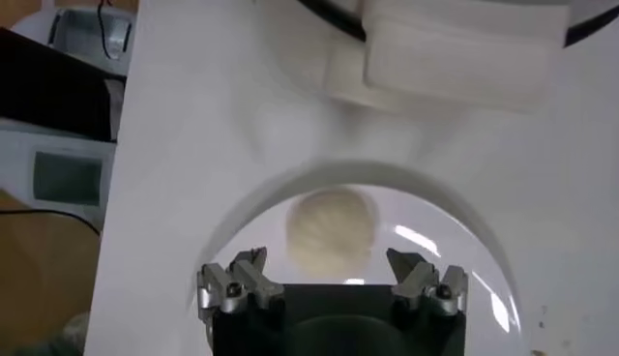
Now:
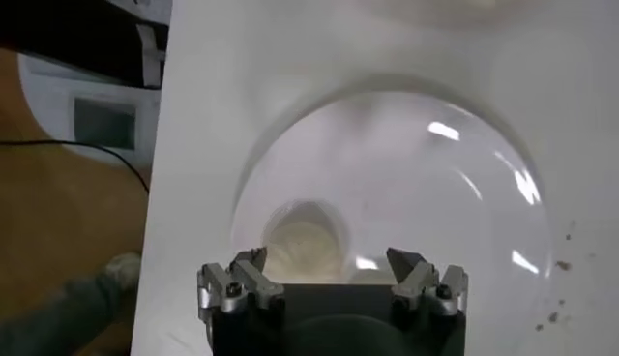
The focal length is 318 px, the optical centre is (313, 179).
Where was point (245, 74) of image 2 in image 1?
[201, 160]
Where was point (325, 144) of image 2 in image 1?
[285, 237]
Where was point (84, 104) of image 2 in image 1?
[46, 159]
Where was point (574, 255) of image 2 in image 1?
[549, 342]
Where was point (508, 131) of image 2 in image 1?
[473, 214]
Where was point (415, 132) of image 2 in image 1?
[379, 220]
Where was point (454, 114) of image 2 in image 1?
[417, 203]
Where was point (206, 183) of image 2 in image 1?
[158, 277]
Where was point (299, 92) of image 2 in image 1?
[258, 178]
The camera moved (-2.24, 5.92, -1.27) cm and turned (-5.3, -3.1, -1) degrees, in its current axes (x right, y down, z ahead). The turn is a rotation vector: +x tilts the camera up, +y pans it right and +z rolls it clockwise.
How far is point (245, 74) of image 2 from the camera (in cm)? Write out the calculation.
In image 1: (201, 160)
Lens distortion: small
Corrected for the turn = (201, 160) rotated by (5.3, 3.1, 1) degrees = (220, 129)
Shift in y = 129 - 74 = 55 px
Pixels from centre = 129 - 179 = -50 px
Depth = (focal length * move down - pixels from centre * move ahead) / shift = (318 * 5.92 - (-50) * (-1.27)) / 55 = (1882.56 - 63.5) / 55 = 1819.06 / 55 = 33.1 cm
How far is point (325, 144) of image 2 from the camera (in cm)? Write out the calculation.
In image 1: (285, 237)
Lens distortion: small
Corrected for the turn = (285, 237) rotated by (5.3, 3.1, 1) degrees = (302, 207)
Shift in y = 207 - 144 = 63 px
Pixels from centre = 207 - 179 = 28 px
Depth = (focal length * move down - pixels from centre * move ahead) / shift = (318 * 5.92 - 28 * (-1.27)) / 63 = (1882.56 - (-35.56)) / 63 = 1918.12 / 63 = 30.4 cm
